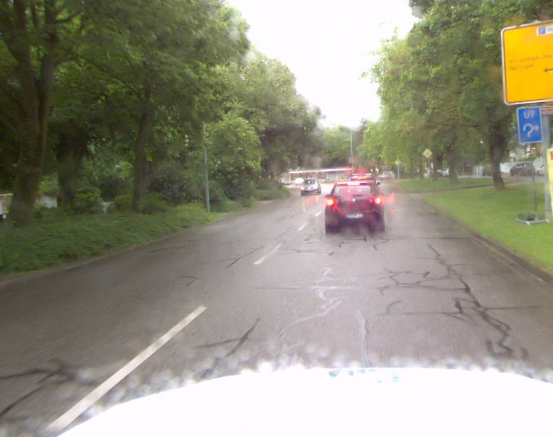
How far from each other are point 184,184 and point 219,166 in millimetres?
5639

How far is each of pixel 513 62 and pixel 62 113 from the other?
13.3 m

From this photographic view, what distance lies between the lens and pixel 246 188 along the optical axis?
101 ft

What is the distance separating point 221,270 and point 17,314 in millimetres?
2935

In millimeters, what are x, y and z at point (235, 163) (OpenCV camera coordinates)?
(-2210, -3210, 29616)

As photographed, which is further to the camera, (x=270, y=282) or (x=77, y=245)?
(x=77, y=245)

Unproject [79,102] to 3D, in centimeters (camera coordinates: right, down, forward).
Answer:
(-697, -420, 1926)

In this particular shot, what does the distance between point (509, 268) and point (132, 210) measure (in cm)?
1465

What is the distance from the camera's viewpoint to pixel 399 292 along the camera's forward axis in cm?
651

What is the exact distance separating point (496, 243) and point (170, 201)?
55.1 feet

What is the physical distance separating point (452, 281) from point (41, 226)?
39.5 ft

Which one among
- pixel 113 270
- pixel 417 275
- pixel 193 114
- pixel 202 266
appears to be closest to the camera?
pixel 417 275

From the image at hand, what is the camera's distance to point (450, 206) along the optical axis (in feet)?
64.9

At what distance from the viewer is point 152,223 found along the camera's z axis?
1724 centimetres

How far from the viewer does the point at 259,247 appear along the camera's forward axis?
1159 centimetres

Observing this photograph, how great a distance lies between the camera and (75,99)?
19.0m

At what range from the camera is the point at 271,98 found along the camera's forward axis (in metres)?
40.0

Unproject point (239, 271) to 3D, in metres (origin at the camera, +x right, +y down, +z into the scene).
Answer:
(-0.54, 0.86, 8.66)

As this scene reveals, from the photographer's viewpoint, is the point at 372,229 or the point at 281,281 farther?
the point at 372,229

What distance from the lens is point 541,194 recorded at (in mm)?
20102

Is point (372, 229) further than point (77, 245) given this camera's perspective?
Yes

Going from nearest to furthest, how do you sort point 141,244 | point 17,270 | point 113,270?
point 113,270 → point 17,270 → point 141,244

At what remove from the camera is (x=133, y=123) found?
1934cm
